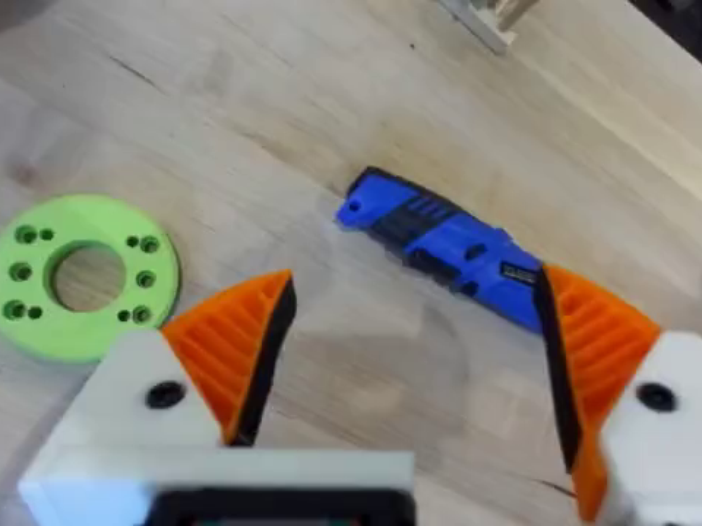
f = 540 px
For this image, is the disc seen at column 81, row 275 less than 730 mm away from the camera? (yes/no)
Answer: yes
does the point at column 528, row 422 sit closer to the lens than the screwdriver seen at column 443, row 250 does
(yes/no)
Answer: no
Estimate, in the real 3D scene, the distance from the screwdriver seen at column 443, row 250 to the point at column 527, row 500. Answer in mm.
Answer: roughly 192 mm
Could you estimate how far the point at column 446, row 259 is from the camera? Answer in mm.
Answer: roughly 329 mm
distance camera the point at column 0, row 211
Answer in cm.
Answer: roughly 30.2 cm
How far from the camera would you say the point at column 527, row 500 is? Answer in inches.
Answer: roughly 14.5 in
